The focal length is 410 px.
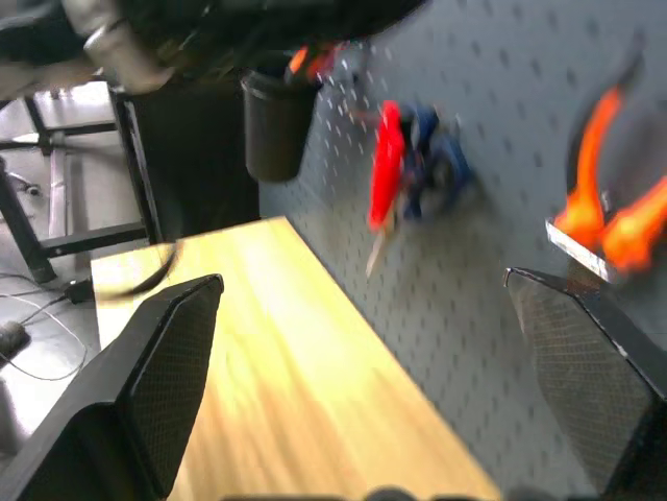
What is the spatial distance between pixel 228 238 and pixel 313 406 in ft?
1.017

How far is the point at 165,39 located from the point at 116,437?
133 millimetres

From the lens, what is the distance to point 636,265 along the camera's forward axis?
19.7 cm

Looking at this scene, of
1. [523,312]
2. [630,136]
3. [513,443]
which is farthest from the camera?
[513,443]

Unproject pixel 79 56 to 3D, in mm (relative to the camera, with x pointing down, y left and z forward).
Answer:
(-71, 91, 148)

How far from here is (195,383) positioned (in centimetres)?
8.5

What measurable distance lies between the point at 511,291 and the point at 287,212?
583 millimetres

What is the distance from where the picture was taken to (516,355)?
0.296 meters

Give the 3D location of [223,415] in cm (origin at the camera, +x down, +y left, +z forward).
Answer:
(15.8, 10.1, 39.2)

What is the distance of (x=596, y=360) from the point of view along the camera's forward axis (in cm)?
7.2

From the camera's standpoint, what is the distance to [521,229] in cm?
26.4

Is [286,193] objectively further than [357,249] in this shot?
Yes

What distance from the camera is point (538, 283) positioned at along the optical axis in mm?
92

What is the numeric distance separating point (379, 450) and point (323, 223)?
0.284m

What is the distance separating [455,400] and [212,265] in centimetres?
35.8

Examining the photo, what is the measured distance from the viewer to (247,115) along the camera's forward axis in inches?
15.55

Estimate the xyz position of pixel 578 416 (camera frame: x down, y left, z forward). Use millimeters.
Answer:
(31, -47, 77)

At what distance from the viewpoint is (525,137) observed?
246 millimetres

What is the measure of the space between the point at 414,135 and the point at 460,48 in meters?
0.063

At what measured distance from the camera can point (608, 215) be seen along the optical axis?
0.212 m

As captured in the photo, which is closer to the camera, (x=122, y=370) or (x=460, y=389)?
(x=122, y=370)

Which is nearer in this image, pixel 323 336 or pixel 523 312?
pixel 523 312

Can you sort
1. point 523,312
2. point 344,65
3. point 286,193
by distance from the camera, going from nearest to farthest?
point 523,312 → point 344,65 → point 286,193
